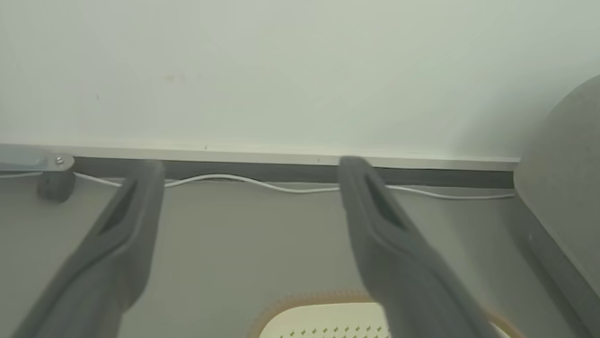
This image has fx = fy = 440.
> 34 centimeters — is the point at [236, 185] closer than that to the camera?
No
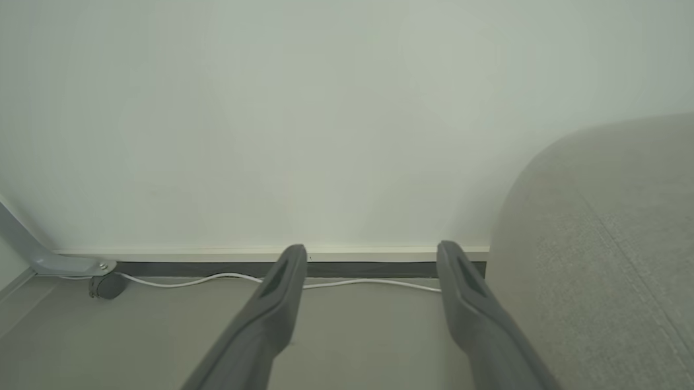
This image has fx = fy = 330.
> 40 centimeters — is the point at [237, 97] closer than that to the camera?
No
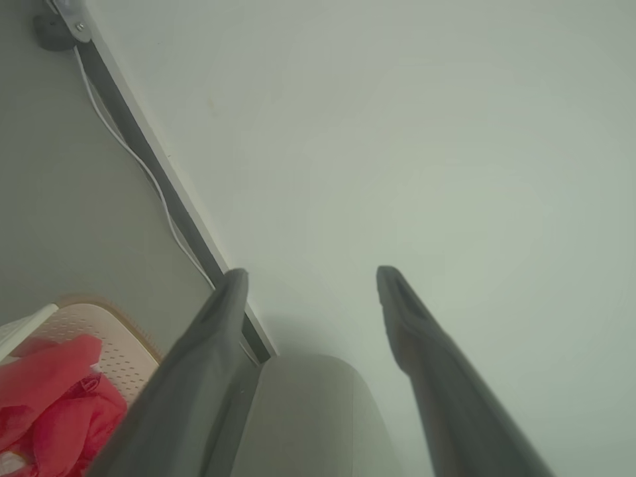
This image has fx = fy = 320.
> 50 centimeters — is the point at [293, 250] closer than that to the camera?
No
